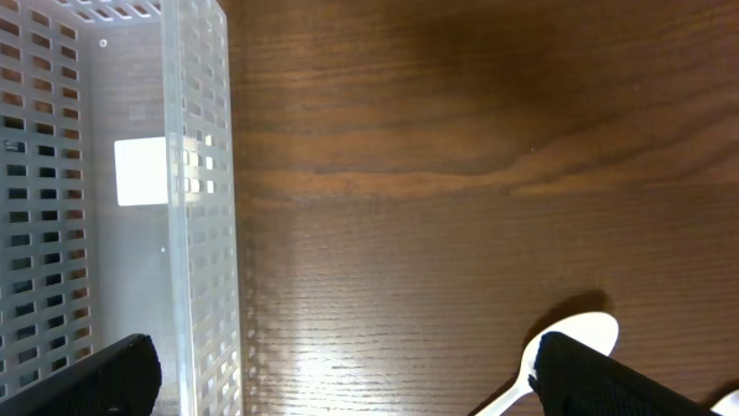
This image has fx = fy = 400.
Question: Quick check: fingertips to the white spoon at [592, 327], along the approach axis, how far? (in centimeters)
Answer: 11.7 centimeters

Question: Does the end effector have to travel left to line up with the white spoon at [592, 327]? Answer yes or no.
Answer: no

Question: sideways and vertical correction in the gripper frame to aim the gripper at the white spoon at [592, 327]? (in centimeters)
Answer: right 14.9 centimeters and down 8.5 centimeters

